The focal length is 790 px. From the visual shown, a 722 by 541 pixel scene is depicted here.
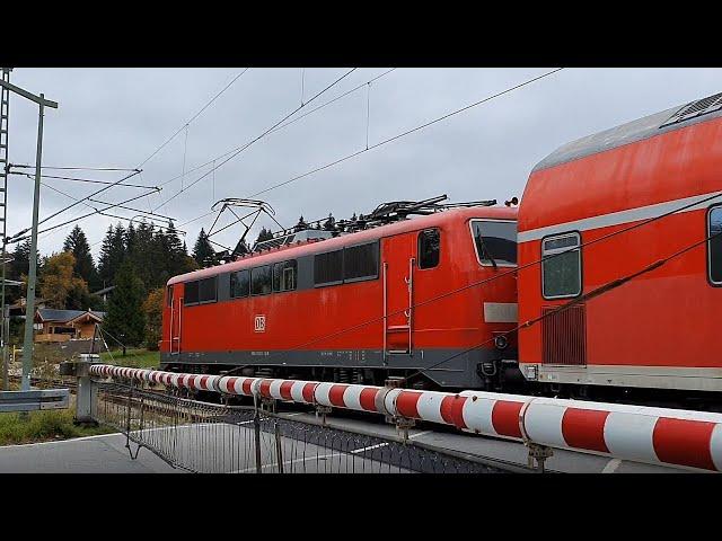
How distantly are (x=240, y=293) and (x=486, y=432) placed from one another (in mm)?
15272

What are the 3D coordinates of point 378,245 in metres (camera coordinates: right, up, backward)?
(0.32, 0.47, -14.65)

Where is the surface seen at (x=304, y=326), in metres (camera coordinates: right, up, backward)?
(-1.21, -1.19, -16.78)

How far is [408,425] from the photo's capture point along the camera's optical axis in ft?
20.7

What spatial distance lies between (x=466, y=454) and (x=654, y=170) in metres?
4.62

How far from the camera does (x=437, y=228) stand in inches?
526

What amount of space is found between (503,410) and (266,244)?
15.7 metres

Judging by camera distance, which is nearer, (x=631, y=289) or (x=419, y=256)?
(x=631, y=289)

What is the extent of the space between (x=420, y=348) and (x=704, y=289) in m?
6.16

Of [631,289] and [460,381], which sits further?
[460,381]

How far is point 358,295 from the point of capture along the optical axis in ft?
49.4

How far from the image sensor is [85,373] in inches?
588

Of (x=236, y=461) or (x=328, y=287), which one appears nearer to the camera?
(x=236, y=461)

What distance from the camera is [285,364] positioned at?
17344 millimetres

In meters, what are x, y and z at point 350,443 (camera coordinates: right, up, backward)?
(-0.09, -1.45, -6.63)

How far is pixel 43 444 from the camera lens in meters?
12.2

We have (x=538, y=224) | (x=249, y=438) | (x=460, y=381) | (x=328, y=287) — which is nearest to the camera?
(x=249, y=438)

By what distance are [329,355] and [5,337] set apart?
41.5 ft

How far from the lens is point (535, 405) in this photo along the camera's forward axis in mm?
4707

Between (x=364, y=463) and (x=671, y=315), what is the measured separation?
11.7ft

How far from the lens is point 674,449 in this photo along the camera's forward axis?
3.89 m

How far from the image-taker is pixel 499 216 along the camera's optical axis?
13484 mm

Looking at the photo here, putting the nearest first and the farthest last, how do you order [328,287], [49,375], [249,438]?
[249,438] → [328,287] → [49,375]
